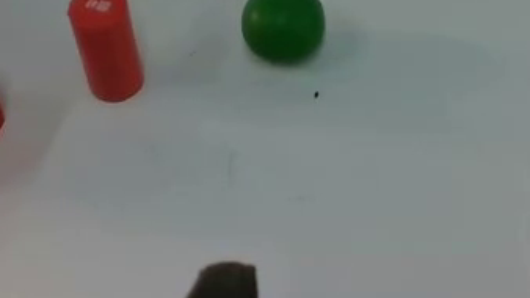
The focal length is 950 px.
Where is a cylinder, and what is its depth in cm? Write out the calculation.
Location: (98, 10)
Endpoints: (79, 50), (133, 36)
Apparent size = sqrt((133 - 79)^2 + (50 - 36)^2) = 56 px
Physical size: about 2.7 cm
Distance = focal length * physical size / apparent size = 950 * 2.7 / 56 = 45.8 cm
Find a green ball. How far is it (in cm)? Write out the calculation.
Location: (281, 16)
Endpoints: (242, 22), (323, 22)
Apparent size = 323 - 242 = 81 px
Physical size: about 4.2 cm
Distance = focal length * physical size / apparent size = 950 * 4.2 / 81 = 49.3 cm
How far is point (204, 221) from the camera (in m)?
0.442
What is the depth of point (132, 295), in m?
0.419
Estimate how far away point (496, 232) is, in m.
0.437
